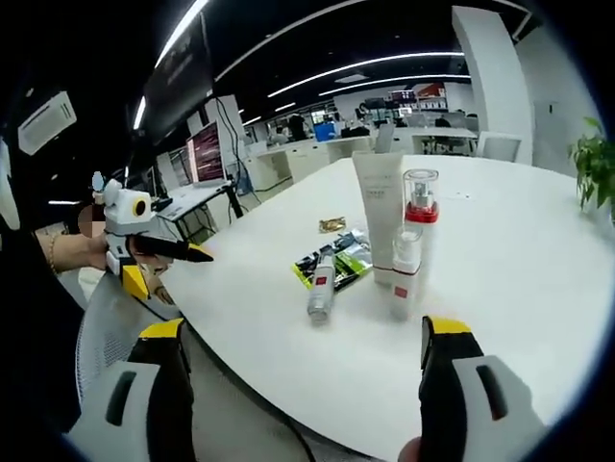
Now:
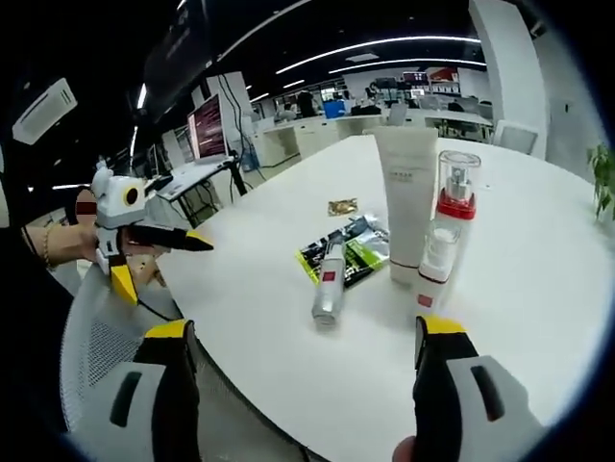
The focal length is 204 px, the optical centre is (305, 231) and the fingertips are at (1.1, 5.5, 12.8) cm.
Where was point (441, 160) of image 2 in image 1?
[405, 178]
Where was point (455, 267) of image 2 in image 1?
[423, 262]
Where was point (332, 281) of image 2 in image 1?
[324, 284]
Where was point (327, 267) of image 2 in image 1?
[319, 273]
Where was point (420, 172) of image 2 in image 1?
[390, 189]
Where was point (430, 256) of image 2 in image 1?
[399, 254]
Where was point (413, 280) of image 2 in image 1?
[392, 279]
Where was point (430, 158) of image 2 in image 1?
[397, 177]
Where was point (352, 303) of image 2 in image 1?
[341, 303]
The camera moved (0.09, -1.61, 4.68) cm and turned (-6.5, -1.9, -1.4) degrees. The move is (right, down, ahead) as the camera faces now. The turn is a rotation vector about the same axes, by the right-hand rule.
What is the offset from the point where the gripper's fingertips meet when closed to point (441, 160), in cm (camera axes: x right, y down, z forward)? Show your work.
Match in image 1: (405, 178)
Lens distortion: too large to triangulate
Depth by eye ~ 13.5 cm
Right of the camera ~ 11.5 cm
Down from the camera ~ -6.0 cm
Offset = (right, down, depth) - fingertips = (11.5, -6.0, 13.5) - (1.1, 5.5, 12.8) = (10.4, -11.5, 0.7) cm
Between the fingers? no
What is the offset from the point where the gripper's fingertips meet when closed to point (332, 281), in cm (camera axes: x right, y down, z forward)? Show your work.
Match in image 1: (324, 284)
Lens distortion: small
With the camera's turn undone = (324, 284) rotated by (6.5, 1.9, 1.4) degrees = (329, 261)
Shift in y = 261 - 281 = -20 px
Pixels from centre = 261 - 231 = 30 px
Depth = (focal length * move down - pixels from centre * move ahead) / shift = (204 * (-1.61) - 30 * 4.68) / (-20) = (-328.44 - 140.4) / (-20) = -468.84 / (-20) = 23.4 cm
Right of the camera = (x - centre x) * depth / focal length = (332 - 305) * 23.4 / 204 = 3.1 cm
Down from the camera = (y - centre y) * depth / focal length = (281 - 231) * 23.4 / 204 = 5.7 cm
Offset = (right, down, depth) - fingertips = (3.1, 5.7, 23.4) - (1.1, 5.5, 12.8) = (2.0, 0.2, 10.6) cm
Between the fingers? no
